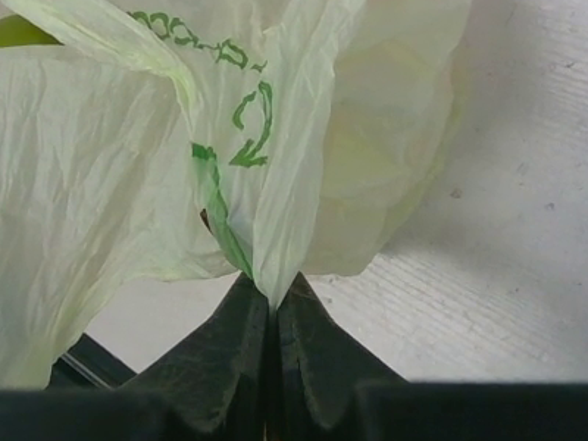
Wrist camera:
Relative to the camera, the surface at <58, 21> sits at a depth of 6.7 inches.
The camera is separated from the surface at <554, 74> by 11.4 inches.
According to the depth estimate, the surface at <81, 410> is 1.3 inches from the camera.
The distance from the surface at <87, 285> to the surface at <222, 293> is 8.1 inches.
